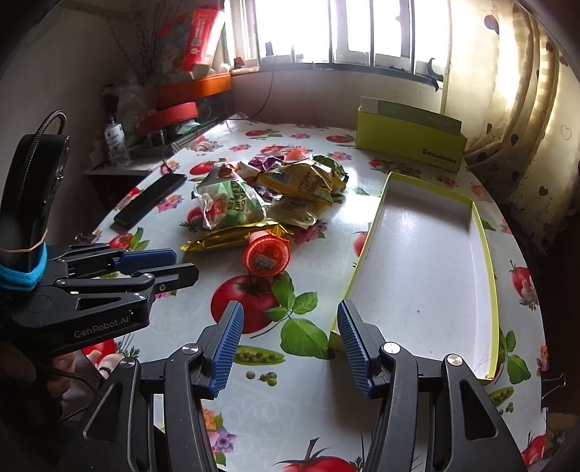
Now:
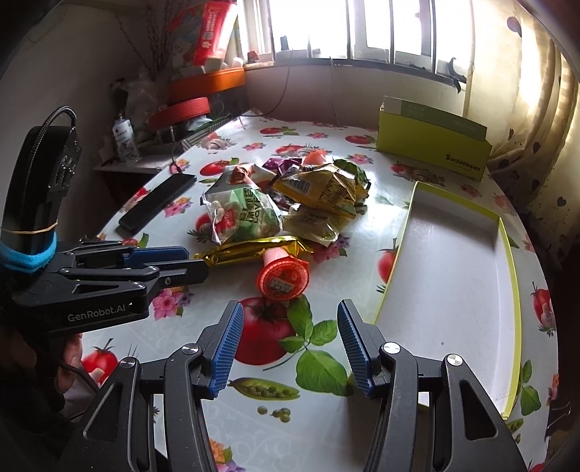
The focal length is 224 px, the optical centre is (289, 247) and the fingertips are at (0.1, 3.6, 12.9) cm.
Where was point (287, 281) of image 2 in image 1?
[270, 257]
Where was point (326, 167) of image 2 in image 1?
[304, 161]
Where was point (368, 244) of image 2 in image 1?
[345, 228]
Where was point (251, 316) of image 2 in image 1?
[238, 292]
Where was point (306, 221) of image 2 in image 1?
[287, 208]
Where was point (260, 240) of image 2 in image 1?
[246, 225]
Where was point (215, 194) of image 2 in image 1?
[205, 187]
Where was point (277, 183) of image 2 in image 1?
[261, 177]
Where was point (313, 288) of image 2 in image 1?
[294, 265]
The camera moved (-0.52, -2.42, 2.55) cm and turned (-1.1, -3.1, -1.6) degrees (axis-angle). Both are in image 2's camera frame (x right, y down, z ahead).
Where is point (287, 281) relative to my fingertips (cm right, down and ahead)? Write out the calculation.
Match in image 1: (270, 257)
Lens distortion: small
Corrected for the turn = (270, 257) rotated by (1.1, 3.1, 1.6) degrees = (282, 252)
Parallax in y = 252 - 281 = -29 px
Pixels from centre = 252 - 247 = 5 px
Depth = (focal length · move down - pixels from centre · move ahead) / parallax = (224 · (-2.42) - 5 · 2.55) / (-29) = (-542.08 - 12.75) / (-29) = -554.83 / (-29) = 19.1 cm
Right of the camera = (x - centre x) · depth / focal length = (287 - 289) · 19.1 / 224 = -0.2 cm
Down from the camera = (y - centre y) · depth / focal length = (281 - 247) · 19.1 / 224 = 2.9 cm
Offset = (right, down, depth) - fingertips = (-0.2, 2.9, 19.1) - (0.1, 3.6, 12.9) = (-0.3, -0.7, 6.2) cm
Would the fingertips close on that exact spot? no
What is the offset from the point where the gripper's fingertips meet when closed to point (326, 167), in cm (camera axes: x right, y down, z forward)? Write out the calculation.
Match in image 1: (304, 161)
Lens distortion: too large to triangulate
Depth by eye ≈ 25.8 cm
Right of the camera ≈ 4.4 cm
Down from the camera ≈ -9.7 cm
Offset = (right, down, depth) - fingertips = (4.4, -9.7, 25.8) - (0.1, 3.6, 12.9) = (4.3, -13.3, 12.9) cm
Would the fingertips close on that exact spot? no
